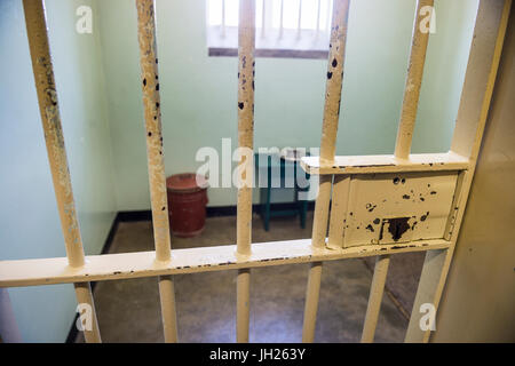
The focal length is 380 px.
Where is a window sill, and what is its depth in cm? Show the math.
Position in the image: (270, 44)
Opposite edges: (207, 41), (327, 45)
Span in pixels = √((327 − 207)² + (45 − 41)²) = 120 px
True span ≈ 63.3 cm
Distance = focal length × true span / span in pixels = 380 × 63.3 / 120 = 200.4 cm
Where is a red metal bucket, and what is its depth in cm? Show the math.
Position in the image: (187, 204)
Opposite edges: (187, 173), (187, 237)
Span in pixels = 237 − 173 = 64 px
True span ≈ 32.7 cm
Distance = focal length × true span / span in pixels = 380 × 32.7 / 64 = 194.2 cm
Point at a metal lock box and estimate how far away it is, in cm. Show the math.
Position in the image: (398, 207)
Opposite edges: (345, 220), (453, 195)
Span in pixels = √((453 − 345)² + (220 − 195)²) = 111 px
True span ≈ 18.5 cm
Distance = focal length × true span / span in pixels = 380 × 18.5 / 111 = 63.3 cm
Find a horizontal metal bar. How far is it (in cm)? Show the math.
Position in the image: (387, 164)
Opposite edges: (302, 166), (468, 161)
Span in pixels = √((468 − 302)² + (166 − 161)²) = 166 px
True span ≈ 26.1 cm
Distance = focal length × true span / span in pixels = 380 × 26.1 / 166 = 59.7 cm
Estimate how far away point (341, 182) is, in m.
0.59
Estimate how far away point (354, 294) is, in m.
1.54
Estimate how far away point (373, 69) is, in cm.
208.4
